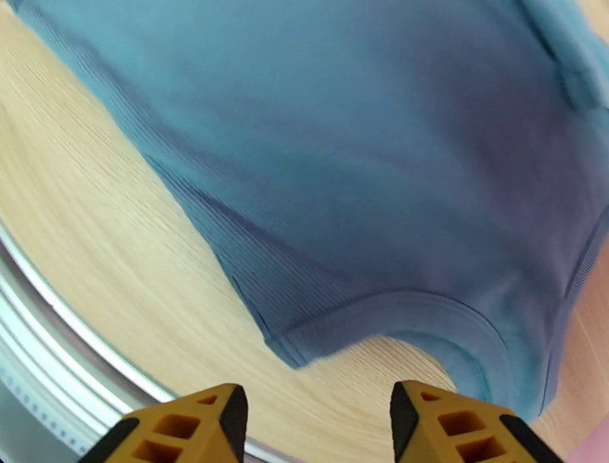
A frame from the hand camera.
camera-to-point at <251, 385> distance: 14.7 cm.
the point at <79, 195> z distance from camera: 11.5 cm.
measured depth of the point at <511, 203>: 13.1 cm.
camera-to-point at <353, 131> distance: 11.8 cm.
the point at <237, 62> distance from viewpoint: 10.7 cm.
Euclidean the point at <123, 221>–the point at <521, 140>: 18.6 cm.
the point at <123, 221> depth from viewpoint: 12.1 cm.
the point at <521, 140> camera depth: 12.3 cm.
